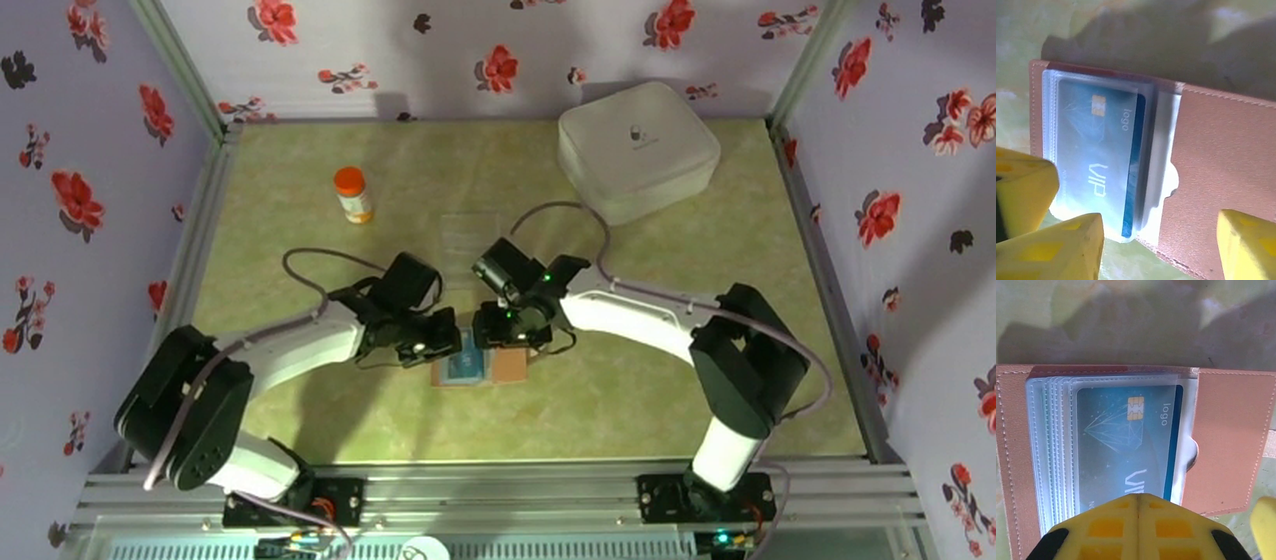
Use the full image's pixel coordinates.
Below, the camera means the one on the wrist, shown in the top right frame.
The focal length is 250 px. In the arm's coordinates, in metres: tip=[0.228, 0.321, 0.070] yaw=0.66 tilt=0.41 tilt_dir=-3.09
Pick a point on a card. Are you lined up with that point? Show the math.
Card: pixel (1099, 157)
Spot straight below the gripper: (1186, 179)
Error right in the image ≈ -0.051 m
Error up in the image ≈ 0.008 m
Image right, in the arm's axes = (cos(yaw), sin(yaw)) = (cos(0.66), sin(0.66)) = (0.790, 0.613)
Image up, in the arm's axes = (-sin(yaw), cos(yaw)) = (-0.613, 0.790)
Move = error right × image right + error up × image up = -0.051 × (0.790, 0.613) + 0.008 × (-0.613, 0.790) = (-0.045, -0.025) m
Goal = tip + move = (0.228, 0.321) + (-0.045, -0.025) = (0.183, 0.296) m
Distance to move = √((-0.045)² + (-0.025)²) = 0.051 m
Lined up (within 0.02 m)? 0.051 ≥ 0.02, so no
